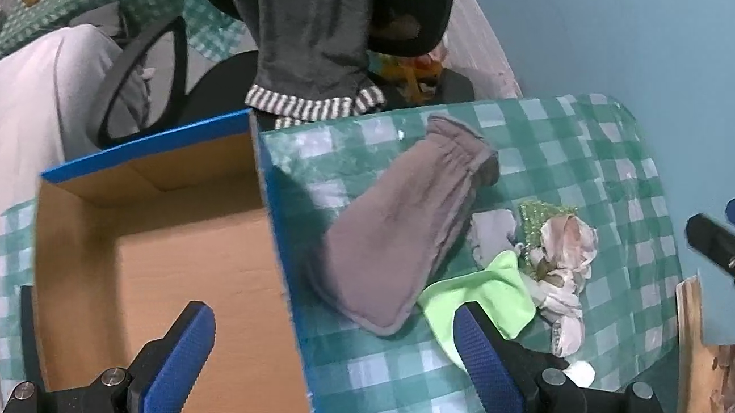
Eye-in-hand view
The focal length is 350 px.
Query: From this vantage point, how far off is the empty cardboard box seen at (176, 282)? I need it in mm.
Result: 323 mm
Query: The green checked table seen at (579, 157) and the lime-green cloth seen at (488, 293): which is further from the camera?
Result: the green checked table
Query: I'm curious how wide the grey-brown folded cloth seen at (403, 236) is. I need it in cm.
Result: 9.5 cm
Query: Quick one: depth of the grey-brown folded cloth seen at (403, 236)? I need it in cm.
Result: 30.3 cm
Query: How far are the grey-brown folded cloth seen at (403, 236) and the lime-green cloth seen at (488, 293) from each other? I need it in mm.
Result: 97 mm
